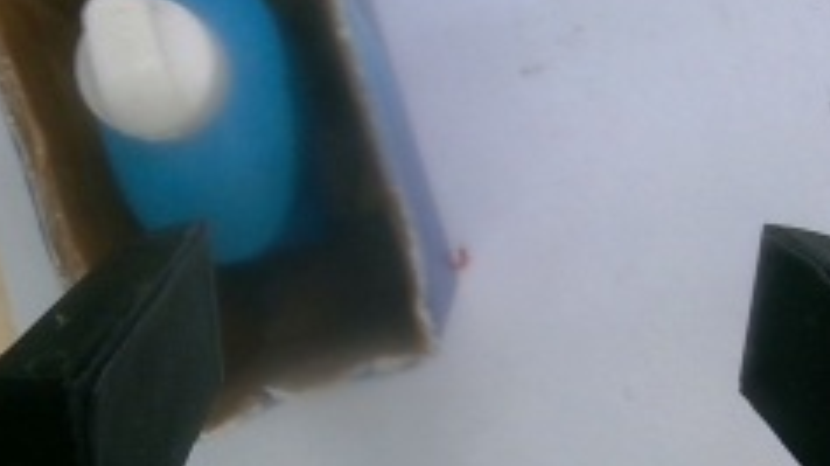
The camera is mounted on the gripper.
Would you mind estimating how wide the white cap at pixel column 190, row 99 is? 34 mm
